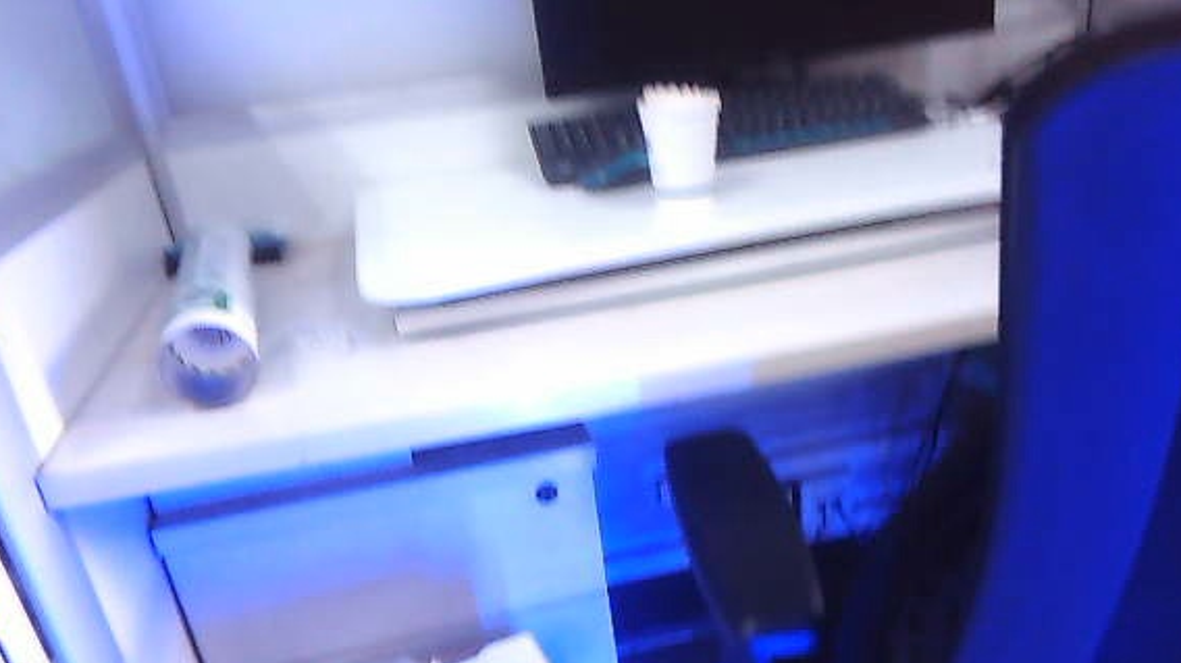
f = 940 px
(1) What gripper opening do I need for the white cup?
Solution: Looks like 67 mm.
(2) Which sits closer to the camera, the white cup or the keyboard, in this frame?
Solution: It looks like the white cup is nearer.
